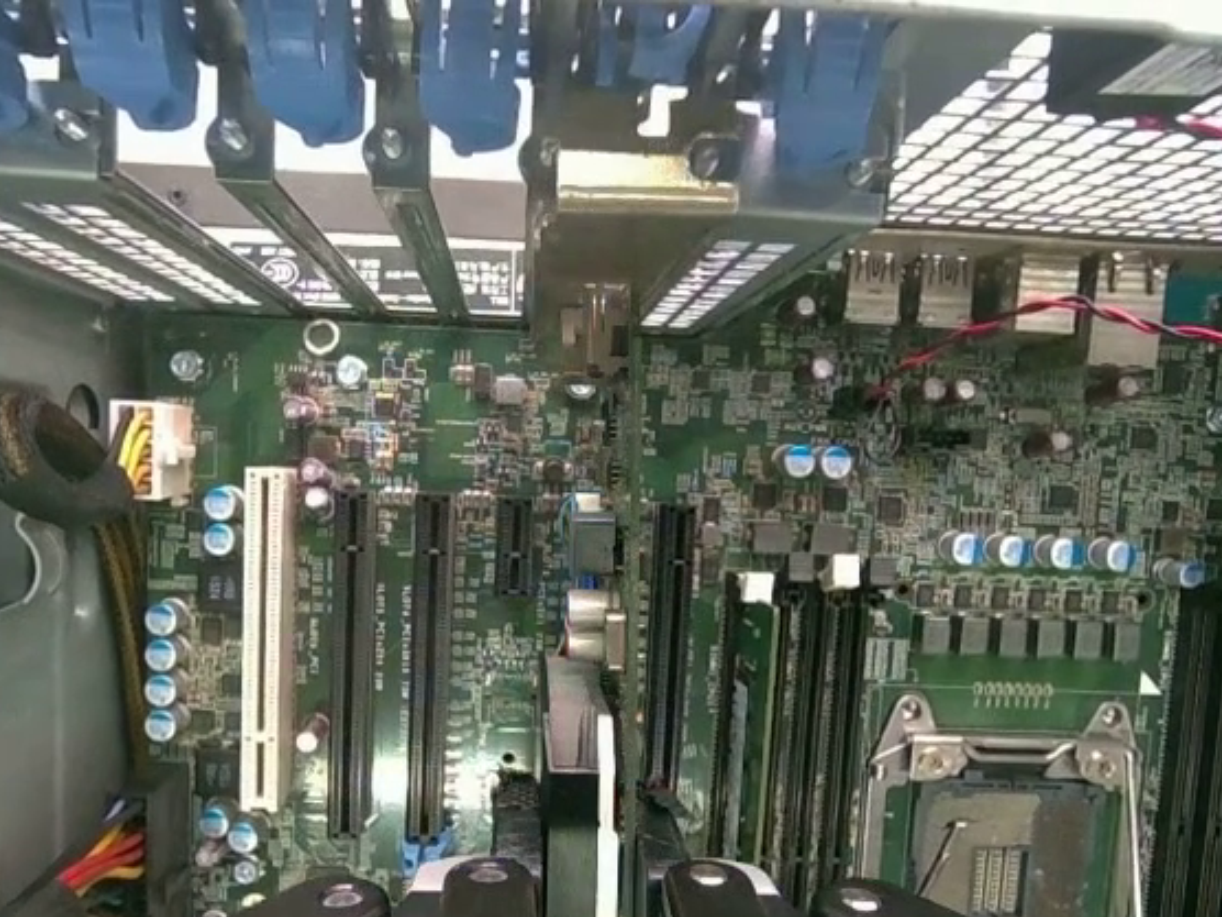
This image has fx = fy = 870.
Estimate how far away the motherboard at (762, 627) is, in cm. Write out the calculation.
Real span: about 27.4 cm
Edge pixels: (149, 581), (1172, 659)
Apparent span = sqrt((1172 - 149)^2 + (659 - 581)^2) = 1026 px
Depth = focal length * real span / apparent span = 870 * 27.4 / 1026 = 23.2 cm
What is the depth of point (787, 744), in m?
0.230
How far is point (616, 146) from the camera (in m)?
0.112
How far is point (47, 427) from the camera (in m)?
0.175
